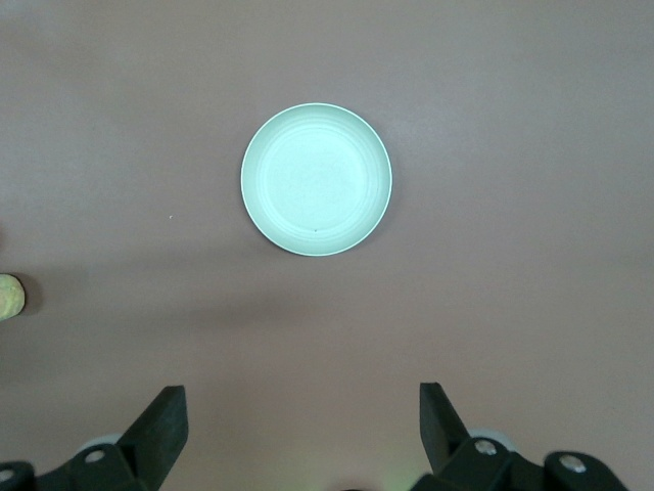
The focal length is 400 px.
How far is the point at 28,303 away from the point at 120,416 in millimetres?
239

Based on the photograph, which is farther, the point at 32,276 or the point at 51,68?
the point at 32,276

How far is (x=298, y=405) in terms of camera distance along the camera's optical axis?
2.194 feet

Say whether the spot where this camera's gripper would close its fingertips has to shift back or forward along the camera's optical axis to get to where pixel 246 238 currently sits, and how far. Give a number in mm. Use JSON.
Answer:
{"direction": "forward", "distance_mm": 458}

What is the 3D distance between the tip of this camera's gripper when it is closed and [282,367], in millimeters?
518

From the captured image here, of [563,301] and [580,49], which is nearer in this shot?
[580,49]

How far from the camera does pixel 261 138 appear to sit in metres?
0.584

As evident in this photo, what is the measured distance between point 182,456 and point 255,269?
358mm

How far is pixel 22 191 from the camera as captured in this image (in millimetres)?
603

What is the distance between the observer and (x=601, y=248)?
24.94 inches

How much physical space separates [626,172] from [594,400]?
38.8cm

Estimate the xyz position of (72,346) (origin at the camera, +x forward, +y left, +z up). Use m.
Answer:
(0.644, 0.424, -0.163)

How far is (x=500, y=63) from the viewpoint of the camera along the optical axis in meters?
0.585

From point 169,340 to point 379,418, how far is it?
37.8cm

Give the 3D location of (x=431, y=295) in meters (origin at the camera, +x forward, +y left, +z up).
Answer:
(0.642, -0.166, -0.078)

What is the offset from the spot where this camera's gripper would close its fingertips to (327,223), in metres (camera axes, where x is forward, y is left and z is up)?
(0.452, -0.008, 0.096)

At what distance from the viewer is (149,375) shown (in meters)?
0.656

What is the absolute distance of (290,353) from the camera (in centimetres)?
65.4

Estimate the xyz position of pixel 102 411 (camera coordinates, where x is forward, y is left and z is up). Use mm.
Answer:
(663, 384, -278)

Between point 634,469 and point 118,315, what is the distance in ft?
3.060

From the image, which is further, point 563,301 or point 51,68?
point 563,301

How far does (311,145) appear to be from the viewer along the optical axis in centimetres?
59.7

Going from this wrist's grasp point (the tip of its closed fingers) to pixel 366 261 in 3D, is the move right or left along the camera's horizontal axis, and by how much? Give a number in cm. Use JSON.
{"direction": "right", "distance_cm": 6.9}

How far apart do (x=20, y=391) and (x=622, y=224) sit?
1.023 metres

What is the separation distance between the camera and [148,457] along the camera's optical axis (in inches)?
4.63
